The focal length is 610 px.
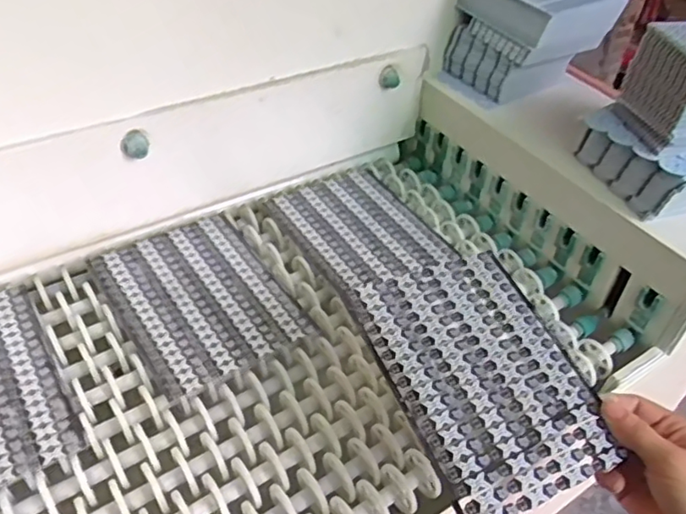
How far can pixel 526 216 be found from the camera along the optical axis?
0.669 m

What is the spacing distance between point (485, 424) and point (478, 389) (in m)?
0.027

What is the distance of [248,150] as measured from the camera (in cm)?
65.6

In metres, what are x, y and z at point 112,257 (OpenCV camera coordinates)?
(-0.225, 0.001, 0.619)

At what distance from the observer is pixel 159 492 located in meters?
0.455

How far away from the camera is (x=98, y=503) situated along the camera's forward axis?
45.7 centimetres

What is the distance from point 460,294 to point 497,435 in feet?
0.391

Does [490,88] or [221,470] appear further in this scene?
[490,88]

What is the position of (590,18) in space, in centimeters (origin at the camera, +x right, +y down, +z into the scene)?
(27.0, -26.0, 65.3)

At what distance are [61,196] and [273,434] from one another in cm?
29.6

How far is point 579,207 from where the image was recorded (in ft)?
1.937

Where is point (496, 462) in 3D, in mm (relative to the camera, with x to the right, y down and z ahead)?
(100, 134, 383)

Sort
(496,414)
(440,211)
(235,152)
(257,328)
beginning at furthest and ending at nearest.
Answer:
(440,211)
(235,152)
(257,328)
(496,414)

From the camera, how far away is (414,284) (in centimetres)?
47.2

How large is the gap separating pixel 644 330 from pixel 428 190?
11.61 inches

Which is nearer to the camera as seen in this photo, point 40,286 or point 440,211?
point 40,286

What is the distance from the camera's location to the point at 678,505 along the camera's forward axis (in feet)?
1.228

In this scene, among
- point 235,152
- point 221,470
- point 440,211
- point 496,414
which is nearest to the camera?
point 496,414

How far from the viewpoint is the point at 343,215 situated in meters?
0.683

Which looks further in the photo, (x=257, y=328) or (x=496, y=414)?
(x=257, y=328)

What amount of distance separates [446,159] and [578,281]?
230 mm

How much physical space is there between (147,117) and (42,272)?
0.194 m

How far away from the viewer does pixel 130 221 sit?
0.633 metres
